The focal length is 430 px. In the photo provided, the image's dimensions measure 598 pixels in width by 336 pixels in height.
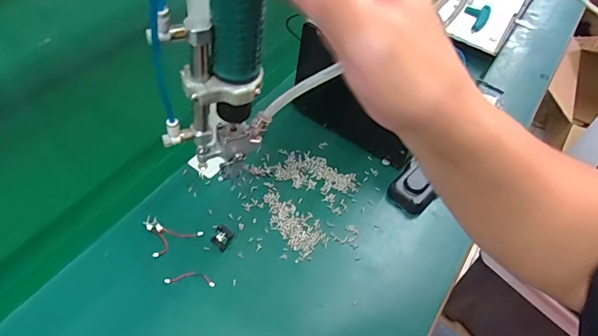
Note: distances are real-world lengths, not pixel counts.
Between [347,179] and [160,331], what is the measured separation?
0.923 ft

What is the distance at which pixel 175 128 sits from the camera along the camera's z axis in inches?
12.64

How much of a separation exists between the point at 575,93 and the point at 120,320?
5.826 feet

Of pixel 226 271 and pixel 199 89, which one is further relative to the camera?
pixel 226 271

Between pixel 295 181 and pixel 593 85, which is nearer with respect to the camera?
pixel 295 181

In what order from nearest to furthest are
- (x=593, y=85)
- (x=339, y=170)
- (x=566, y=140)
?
(x=339, y=170)
(x=566, y=140)
(x=593, y=85)

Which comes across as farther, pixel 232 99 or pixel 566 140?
pixel 566 140

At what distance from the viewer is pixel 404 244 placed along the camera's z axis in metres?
0.52

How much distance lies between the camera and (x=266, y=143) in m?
0.58

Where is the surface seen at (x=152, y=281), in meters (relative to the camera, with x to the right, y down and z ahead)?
(-0.154, 0.120, 0.454)

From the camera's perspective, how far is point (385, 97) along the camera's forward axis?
21.4 centimetres

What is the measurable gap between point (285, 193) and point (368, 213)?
0.348ft

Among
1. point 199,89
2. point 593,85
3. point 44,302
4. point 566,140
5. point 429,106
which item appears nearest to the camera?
point 429,106

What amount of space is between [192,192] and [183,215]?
0.04 m

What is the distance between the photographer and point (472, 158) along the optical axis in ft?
0.82

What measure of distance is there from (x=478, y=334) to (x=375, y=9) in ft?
3.50

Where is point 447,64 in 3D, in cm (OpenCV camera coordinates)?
(7.6, -5.3, 22.2)

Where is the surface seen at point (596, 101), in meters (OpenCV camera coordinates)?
(1.116, -0.251, 1.624)

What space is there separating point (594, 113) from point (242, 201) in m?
1.64

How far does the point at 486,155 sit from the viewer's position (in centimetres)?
24.7

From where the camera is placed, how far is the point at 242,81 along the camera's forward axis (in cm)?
29.6

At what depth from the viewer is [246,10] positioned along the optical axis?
0.26m

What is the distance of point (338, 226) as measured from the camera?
1.693 ft
